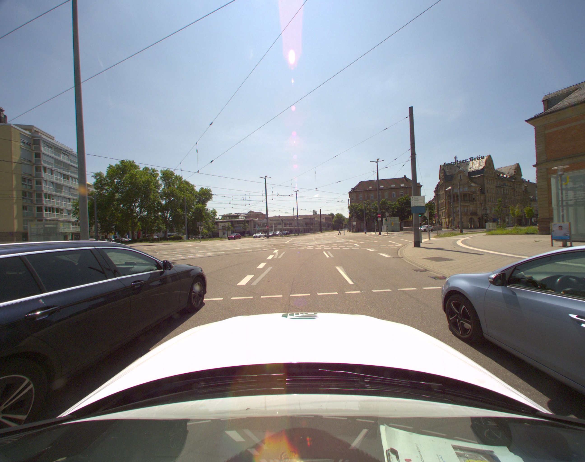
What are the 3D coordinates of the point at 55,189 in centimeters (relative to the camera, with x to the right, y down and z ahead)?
(-5300, -863, 4809)

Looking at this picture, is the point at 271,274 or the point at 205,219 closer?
the point at 271,274

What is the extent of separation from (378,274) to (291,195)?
19217 mm

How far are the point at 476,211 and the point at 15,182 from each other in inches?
4633

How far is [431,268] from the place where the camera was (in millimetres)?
8379

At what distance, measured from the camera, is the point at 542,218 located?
20.4 meters

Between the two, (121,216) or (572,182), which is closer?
(572,182)

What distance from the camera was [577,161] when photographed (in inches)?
733

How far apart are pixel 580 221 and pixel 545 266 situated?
18.2 m

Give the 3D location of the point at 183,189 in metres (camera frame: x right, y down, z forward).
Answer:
(-32.72, -11.40, 63.47)

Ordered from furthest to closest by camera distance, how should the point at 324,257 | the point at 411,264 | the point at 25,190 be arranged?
the point at 25,190 → the point at 324,257 → the point at 411,264

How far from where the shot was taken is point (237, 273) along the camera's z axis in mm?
8247

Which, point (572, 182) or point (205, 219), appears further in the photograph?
point (205, 219)

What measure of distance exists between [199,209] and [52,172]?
31.2 meters

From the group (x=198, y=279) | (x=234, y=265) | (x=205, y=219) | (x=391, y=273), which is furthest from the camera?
(x=205, y=219)

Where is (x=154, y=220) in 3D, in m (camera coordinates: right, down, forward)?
(-36.26, -2.28, 55.92)

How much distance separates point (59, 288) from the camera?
2.26 meters

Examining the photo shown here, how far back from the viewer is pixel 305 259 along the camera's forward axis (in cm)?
1167

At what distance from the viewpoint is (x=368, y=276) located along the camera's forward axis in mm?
7136

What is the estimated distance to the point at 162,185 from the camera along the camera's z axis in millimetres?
63128

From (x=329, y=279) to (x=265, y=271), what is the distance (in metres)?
2.76

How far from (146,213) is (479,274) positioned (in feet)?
225

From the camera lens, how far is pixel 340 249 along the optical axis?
1637 centimetres
